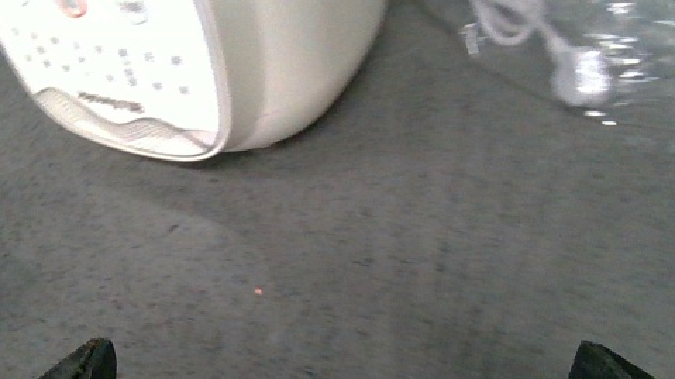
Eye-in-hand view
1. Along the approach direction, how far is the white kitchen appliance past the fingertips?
about 18.6 centimetres
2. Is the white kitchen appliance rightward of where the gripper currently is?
nope
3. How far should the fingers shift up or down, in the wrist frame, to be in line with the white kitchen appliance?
2.6 centimetres up
